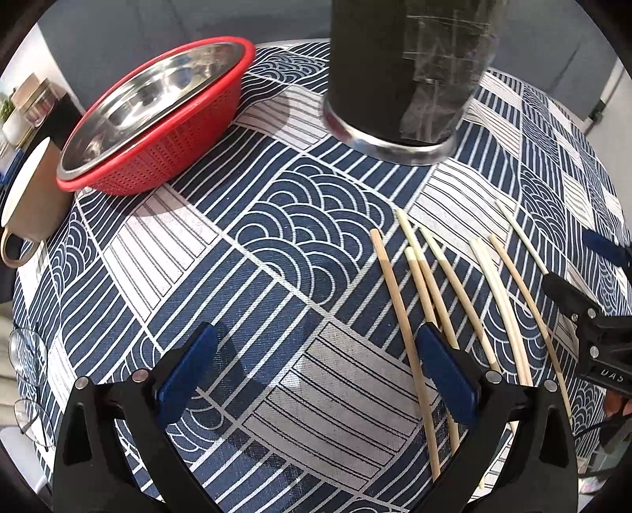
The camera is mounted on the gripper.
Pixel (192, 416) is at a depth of 96 mm.
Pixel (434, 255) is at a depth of 126 mm.
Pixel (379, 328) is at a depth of 114 mm.
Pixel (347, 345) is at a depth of 111 mm.
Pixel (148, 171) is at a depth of 112 mm.
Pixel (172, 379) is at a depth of 65 mm.
